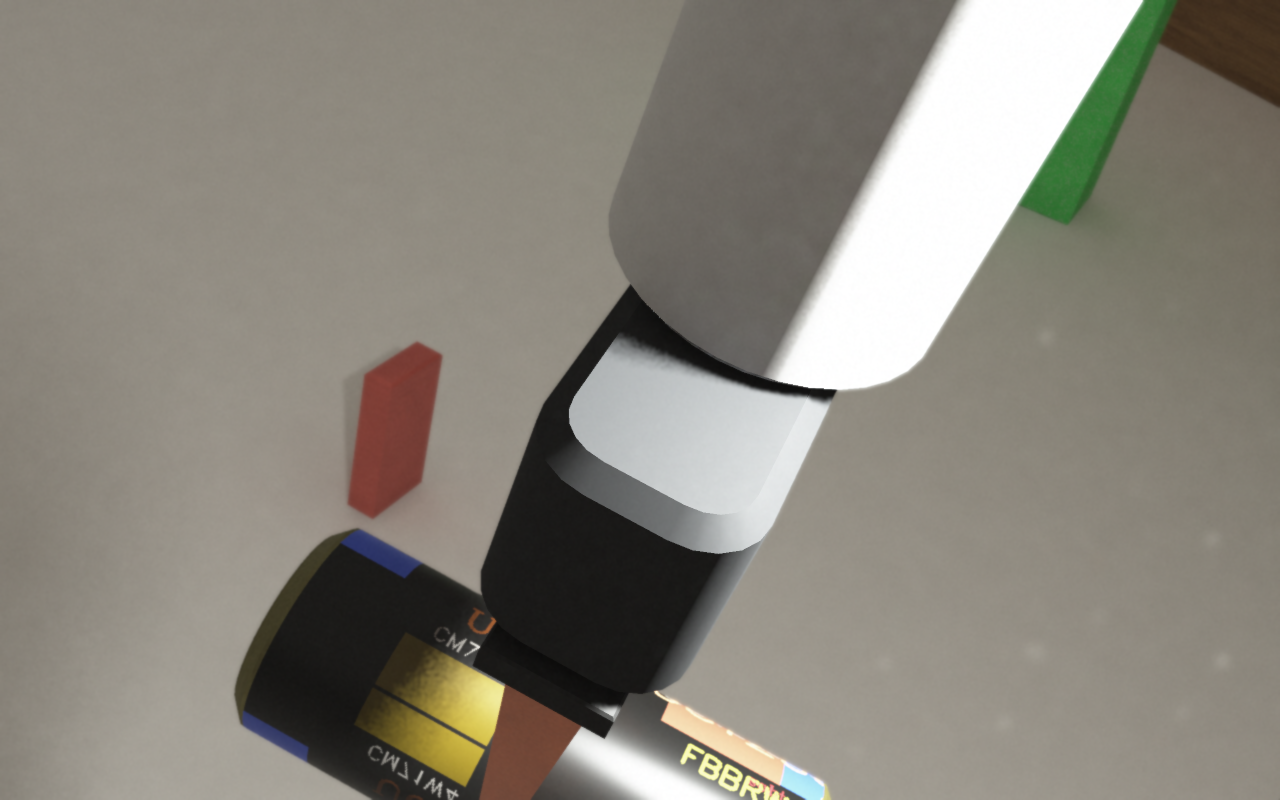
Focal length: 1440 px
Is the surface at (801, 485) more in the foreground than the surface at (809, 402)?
no
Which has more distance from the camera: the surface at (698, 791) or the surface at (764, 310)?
the surface at (698, 791)
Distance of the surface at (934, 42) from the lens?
6.7 inches
